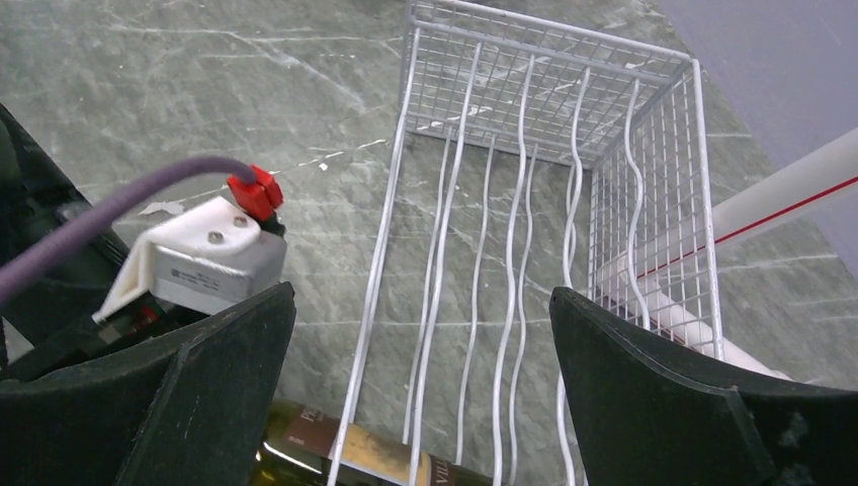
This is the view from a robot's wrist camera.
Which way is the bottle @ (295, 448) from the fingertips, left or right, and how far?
Something like 69 millimeters left.

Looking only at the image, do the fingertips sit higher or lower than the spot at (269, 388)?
The fingertips are higher in the image.

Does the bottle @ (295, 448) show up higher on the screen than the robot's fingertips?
No.

